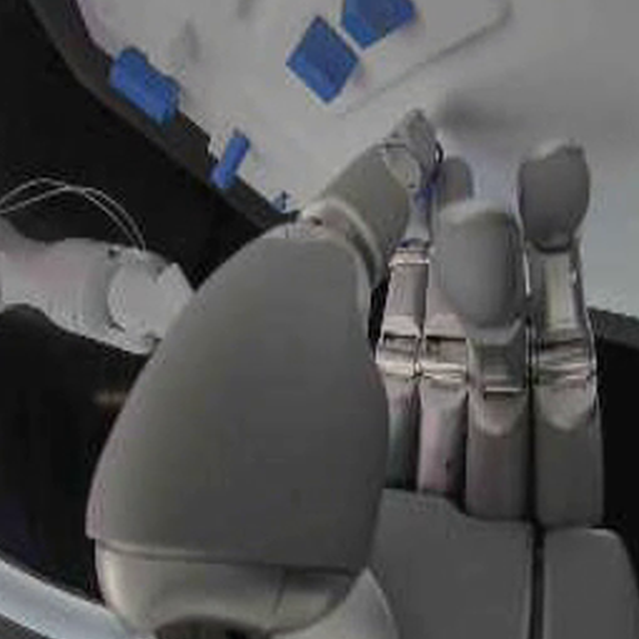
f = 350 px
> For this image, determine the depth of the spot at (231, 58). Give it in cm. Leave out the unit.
17.9
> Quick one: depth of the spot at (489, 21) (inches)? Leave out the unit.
2.8
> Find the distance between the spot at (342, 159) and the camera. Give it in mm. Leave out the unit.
209
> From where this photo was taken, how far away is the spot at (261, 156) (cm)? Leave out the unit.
28.3
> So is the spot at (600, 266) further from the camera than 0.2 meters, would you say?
nope
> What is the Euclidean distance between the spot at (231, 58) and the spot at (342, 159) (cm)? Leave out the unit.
8.6
